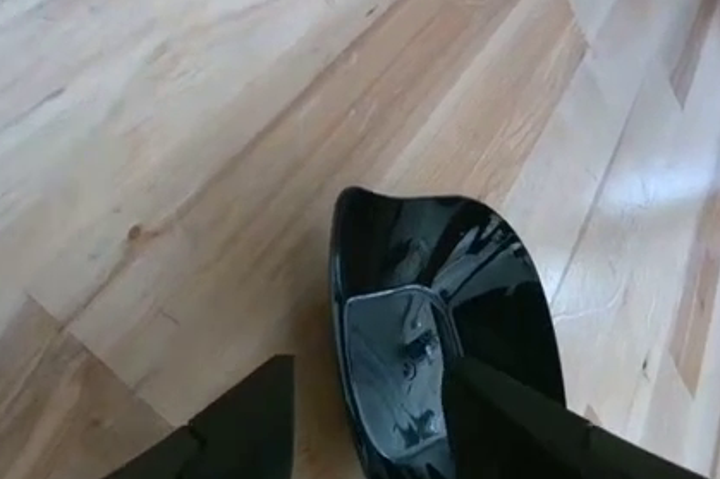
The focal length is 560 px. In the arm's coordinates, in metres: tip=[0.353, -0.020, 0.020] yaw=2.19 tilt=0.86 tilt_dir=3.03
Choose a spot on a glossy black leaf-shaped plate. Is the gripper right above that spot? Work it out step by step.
Glossy black leaf-shaped plate: pixel (433, 278)
Going straight down, the gripper lands at: (286, 392)
Error right in the picture ≈ 0.032 m
Error up in the picture ≈ 0.030 m
Picture right, in the arm's axes = (cos(yaw), sin(yaw)) = (cos(2.19), sin(2.19)) = (-0.580, 0.814)
Picture up, in the arm's axes = (-sin(yaw), cos(yaw)) = (-0.814, -0.580)
Move = error right · picture right + error up · picture up = 0.032 · (-0.580, 0.814) + 0.030 · (-0.814, -0.580) = (-0.043, 0.009) m
Goal = tip + move = (0.353, -0.020) + (-0.043, 0.009) = (0.310, -0.011) m
Length of the move = √((-0.043)² + 0.009²) = 0.044 m
Lined up (within 0.02 m)? 0.044 ≥ 0.02, so no
